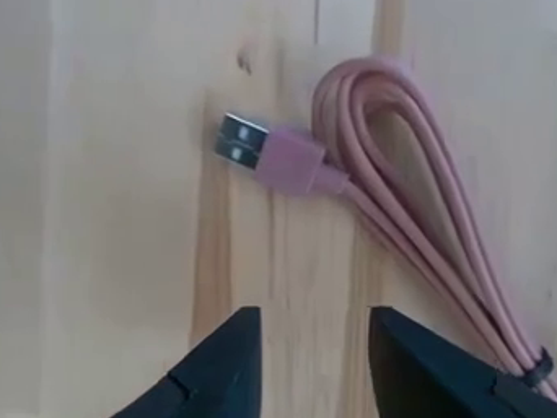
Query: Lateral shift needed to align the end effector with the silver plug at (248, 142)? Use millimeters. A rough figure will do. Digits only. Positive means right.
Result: -16
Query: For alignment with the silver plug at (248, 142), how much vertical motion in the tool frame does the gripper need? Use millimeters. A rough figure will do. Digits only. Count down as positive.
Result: -31
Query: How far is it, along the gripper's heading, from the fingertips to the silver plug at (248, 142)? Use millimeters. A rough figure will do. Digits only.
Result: 39
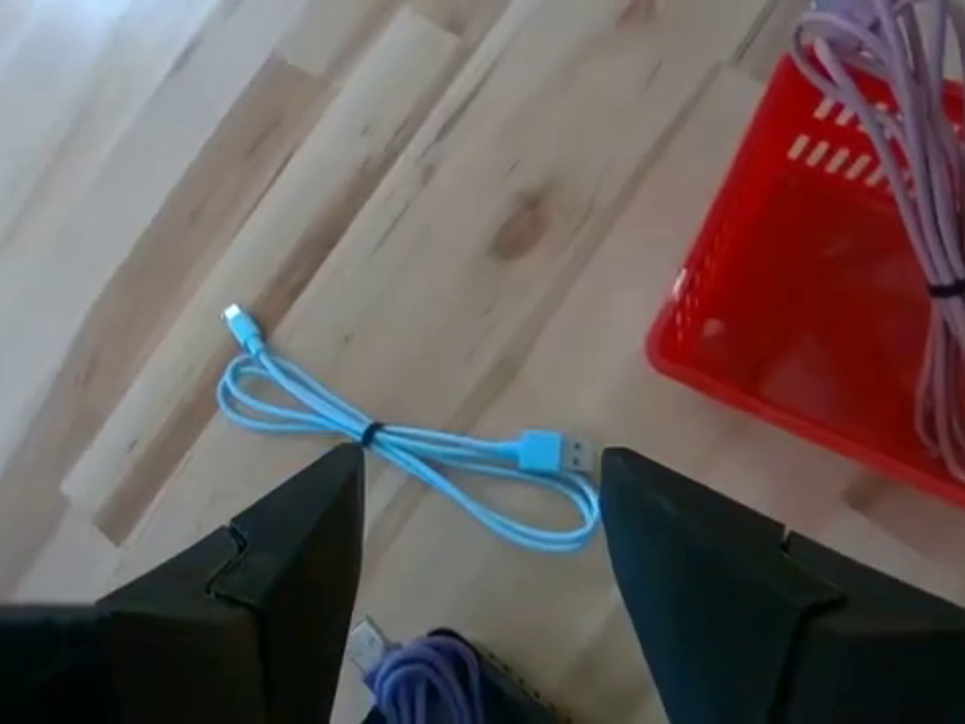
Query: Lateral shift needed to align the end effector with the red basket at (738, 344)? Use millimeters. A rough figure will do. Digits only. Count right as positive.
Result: +112
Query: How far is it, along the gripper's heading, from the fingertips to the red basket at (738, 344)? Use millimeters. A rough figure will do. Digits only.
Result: 142
